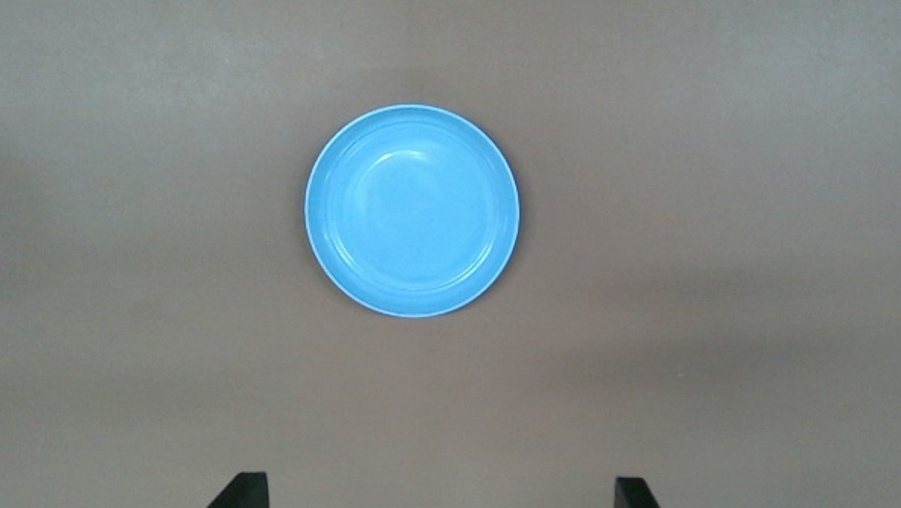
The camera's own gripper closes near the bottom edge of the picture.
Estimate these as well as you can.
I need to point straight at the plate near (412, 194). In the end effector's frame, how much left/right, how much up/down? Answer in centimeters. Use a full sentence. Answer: In the tool frame, pointing the fingers straight at the plate near (412, 194) calls for a shift of 5.5 cm to the left and 8.8 cm up.
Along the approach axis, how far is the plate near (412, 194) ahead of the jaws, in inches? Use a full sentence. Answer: The forward offset of the plate near (412, 194) from the gripper's fingertips along the gripper's axis is 16.2 in.
